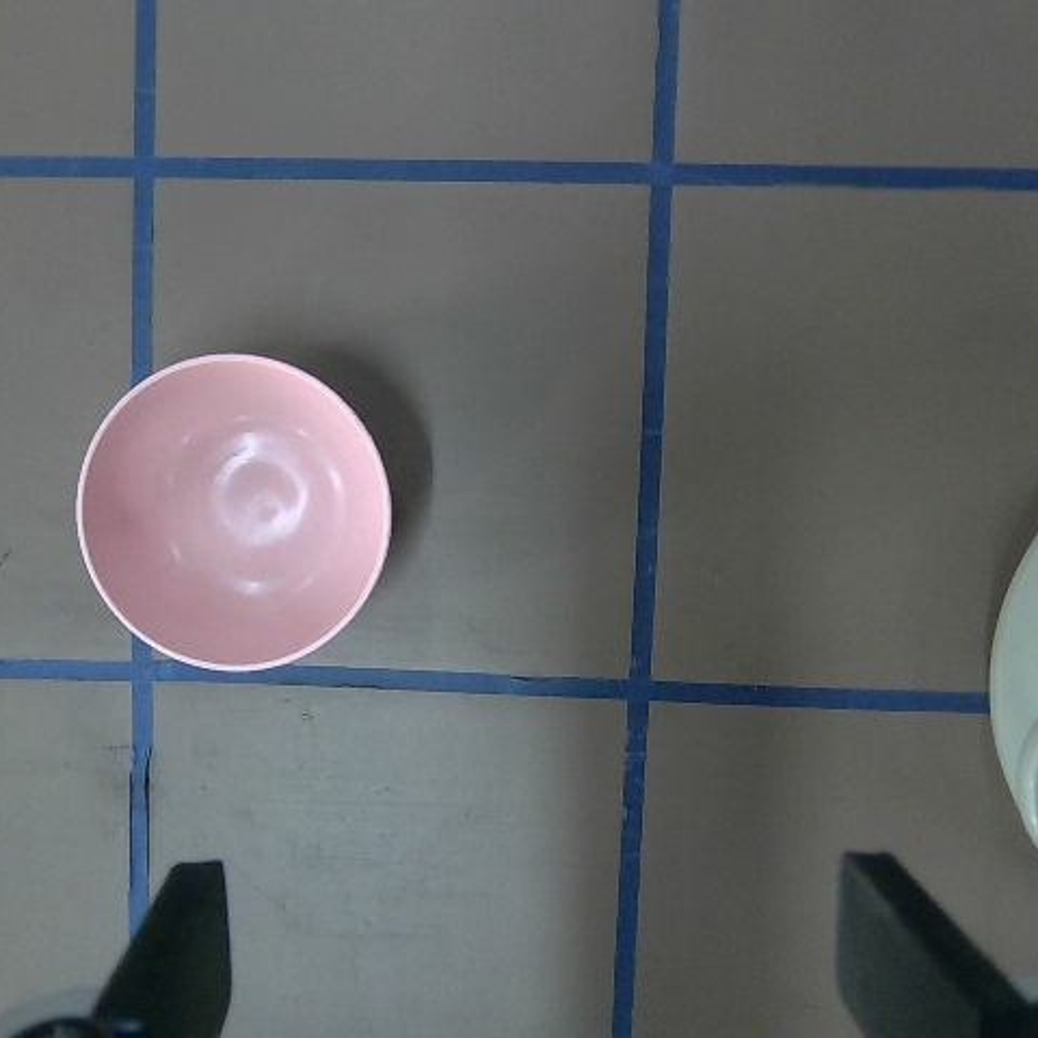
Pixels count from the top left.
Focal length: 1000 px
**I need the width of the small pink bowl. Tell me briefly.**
The breadth of the small pink bowl is about 13.5 centimeters.

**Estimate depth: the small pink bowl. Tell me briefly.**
Relative to the camera, the small pink bowl sits at a depth of 47.0 centimeters.

